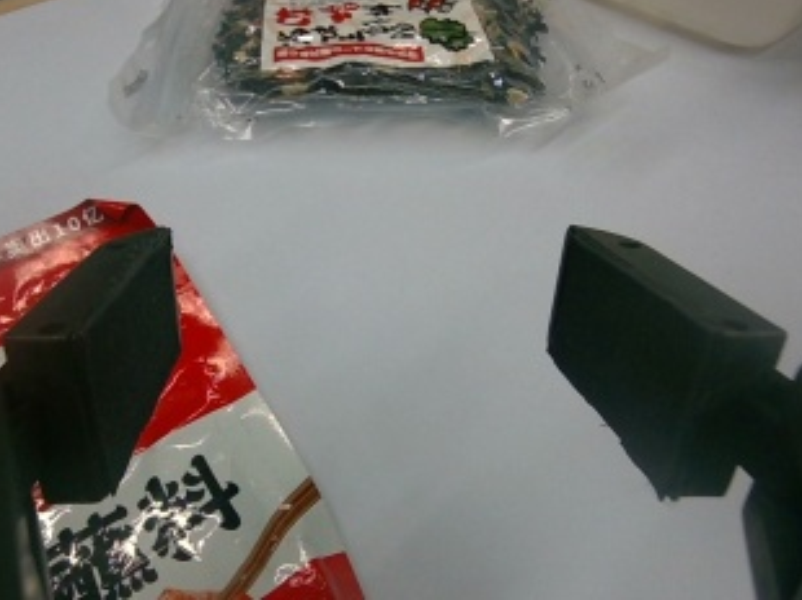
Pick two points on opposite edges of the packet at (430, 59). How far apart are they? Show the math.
Real size ≈ 30.7 cm
Edges: (130, 59), (653, 59)
Size in pixels = 653 − 130 = 523 px
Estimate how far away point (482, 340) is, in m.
0.20
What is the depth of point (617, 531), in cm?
16.3
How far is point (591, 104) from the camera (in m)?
0.30
